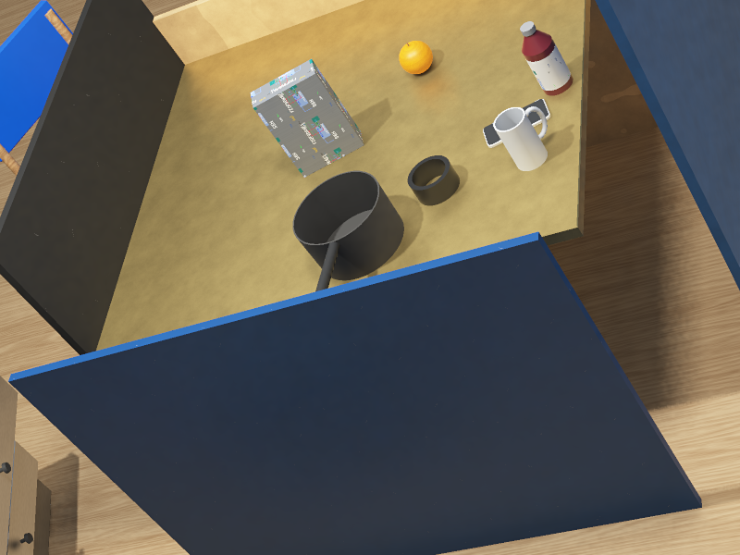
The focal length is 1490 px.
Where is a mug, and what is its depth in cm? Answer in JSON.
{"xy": [522, 137], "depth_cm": 290.8}
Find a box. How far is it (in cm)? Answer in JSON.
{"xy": [307, 118], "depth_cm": 322.8}
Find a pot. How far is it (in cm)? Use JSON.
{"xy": [341, 216], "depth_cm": 313.3}
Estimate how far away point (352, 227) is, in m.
3.117
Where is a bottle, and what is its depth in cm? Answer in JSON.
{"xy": [545, 60], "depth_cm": 302.2}
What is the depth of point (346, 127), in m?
3.258
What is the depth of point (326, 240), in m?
3.127
